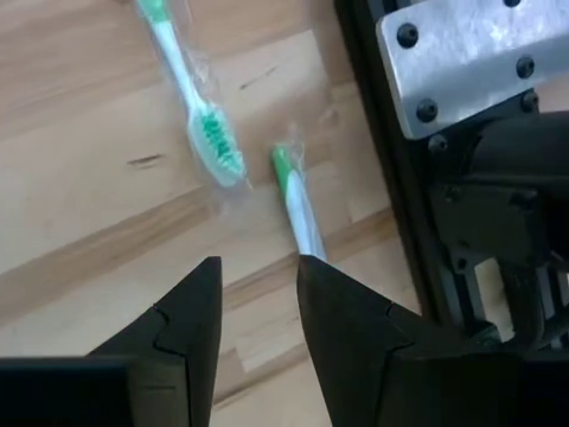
Tell me if the toothbrush at (210, 129) is further right than the fingers.
no
Tell me whether the jaws would still fall short of the toothbrush at (210, 129) once pushed 1 inch along their axis.
yes
